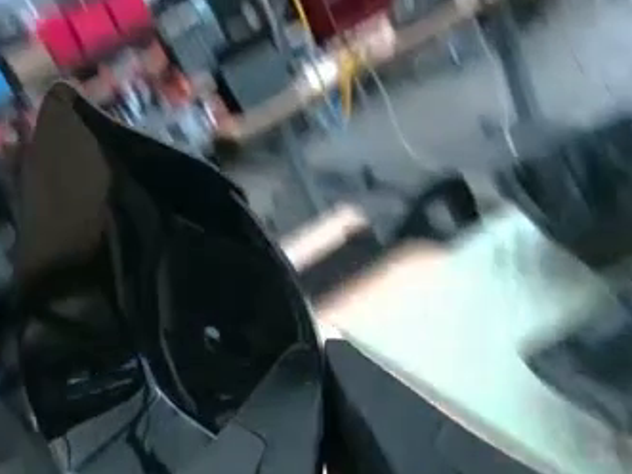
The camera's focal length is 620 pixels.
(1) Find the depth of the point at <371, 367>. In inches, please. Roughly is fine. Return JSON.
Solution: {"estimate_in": 4}
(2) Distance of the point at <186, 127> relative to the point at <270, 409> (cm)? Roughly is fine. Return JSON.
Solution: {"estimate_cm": 248}
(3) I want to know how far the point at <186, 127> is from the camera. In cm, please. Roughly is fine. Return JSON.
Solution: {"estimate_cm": 245}
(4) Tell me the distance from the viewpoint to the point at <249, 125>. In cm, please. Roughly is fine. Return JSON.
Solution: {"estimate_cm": 246}
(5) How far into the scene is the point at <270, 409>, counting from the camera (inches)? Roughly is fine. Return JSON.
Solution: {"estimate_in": 3}
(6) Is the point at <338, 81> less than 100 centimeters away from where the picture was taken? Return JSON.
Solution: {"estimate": false}
